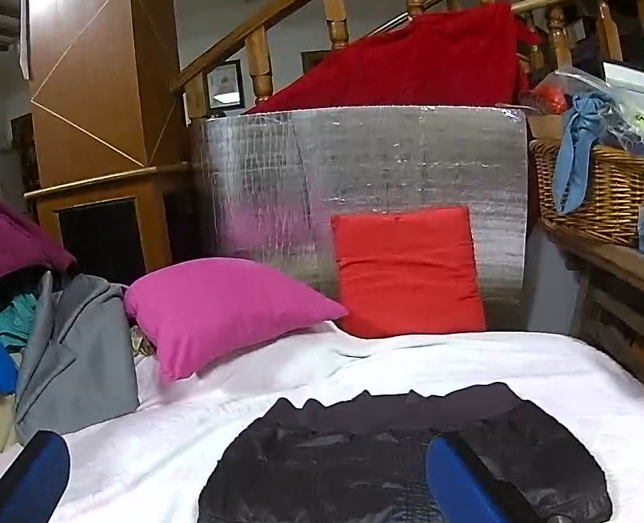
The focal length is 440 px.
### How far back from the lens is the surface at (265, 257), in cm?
132.7

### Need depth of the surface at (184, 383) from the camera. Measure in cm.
82.3

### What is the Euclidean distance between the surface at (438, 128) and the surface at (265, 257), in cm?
65.2

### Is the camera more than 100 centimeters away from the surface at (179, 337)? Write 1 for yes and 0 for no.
0

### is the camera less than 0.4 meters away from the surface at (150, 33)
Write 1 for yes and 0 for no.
0

